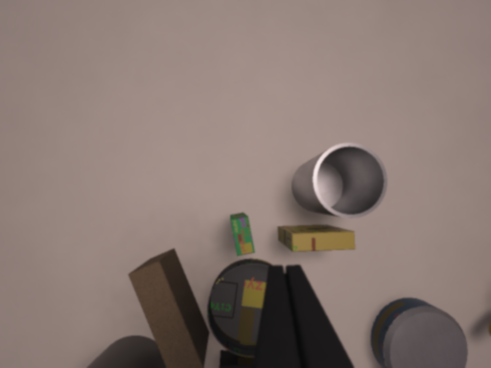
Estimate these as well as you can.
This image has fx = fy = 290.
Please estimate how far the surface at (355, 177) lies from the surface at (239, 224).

13.2 cm

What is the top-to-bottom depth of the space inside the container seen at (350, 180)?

8.3 cm

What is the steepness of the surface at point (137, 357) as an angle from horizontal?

87 degrees

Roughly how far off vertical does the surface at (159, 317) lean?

90 degrees

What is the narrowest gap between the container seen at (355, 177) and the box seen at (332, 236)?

1.2 cm

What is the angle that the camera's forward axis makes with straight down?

5 degrees

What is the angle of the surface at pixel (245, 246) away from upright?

90 degrees

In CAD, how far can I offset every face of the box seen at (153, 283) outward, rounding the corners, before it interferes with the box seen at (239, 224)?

6.1 cm

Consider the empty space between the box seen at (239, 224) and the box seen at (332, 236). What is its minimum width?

3.2 cm

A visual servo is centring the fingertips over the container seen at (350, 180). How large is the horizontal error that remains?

9.0 cm

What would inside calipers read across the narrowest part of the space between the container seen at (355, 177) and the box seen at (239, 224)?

5.6 cm

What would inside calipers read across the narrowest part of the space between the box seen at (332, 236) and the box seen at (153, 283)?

10.4 cm

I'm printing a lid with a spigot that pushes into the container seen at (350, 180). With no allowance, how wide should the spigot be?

5.5 cm

